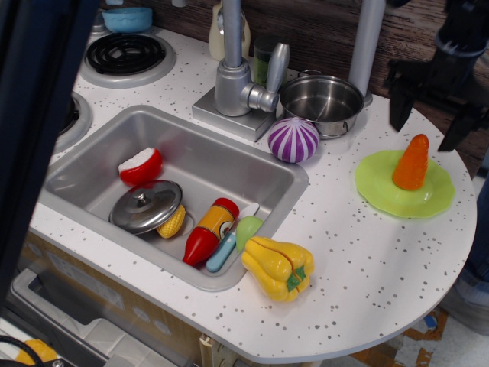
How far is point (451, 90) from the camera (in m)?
0.40
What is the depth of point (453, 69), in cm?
38.0
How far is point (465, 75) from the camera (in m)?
0.39
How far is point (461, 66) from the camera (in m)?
0.37
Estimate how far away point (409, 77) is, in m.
0.41
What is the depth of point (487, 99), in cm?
39.2
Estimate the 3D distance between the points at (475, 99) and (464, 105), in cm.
2.1
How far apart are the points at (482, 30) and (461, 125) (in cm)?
8.8
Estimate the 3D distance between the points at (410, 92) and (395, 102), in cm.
1.6
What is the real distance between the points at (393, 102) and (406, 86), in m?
0.02
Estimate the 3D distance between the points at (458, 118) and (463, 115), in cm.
0.6
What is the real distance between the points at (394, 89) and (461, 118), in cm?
6.3
